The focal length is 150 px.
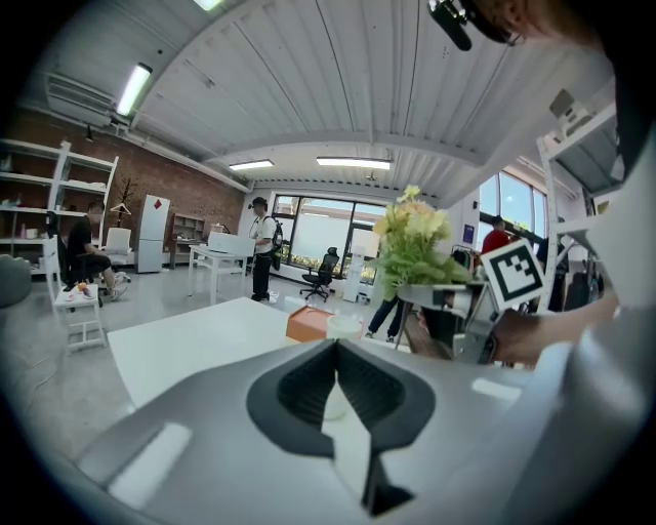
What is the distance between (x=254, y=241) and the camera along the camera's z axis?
6.357 feet

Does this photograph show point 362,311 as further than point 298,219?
No

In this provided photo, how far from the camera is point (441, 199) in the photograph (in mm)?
3018

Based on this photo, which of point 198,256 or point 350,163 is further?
point 198,256

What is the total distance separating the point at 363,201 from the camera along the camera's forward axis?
3.894m

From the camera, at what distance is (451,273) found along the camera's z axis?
0.192 metres

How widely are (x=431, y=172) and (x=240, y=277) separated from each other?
15.559 feet

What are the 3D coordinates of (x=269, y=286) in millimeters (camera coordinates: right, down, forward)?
(-1397, 534, 3287)

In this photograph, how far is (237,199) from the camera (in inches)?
169.29

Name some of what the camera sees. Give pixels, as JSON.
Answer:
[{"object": "vase", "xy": [337, 326]}]

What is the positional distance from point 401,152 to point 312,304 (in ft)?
10.095

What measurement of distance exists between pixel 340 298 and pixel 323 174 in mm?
3006

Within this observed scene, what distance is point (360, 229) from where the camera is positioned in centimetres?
399.3

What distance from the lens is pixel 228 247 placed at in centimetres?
180.7

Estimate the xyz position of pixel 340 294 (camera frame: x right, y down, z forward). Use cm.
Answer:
(21.8, 76.4, 361.7)

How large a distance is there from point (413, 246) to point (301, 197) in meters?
4.669

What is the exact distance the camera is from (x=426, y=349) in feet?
5.386
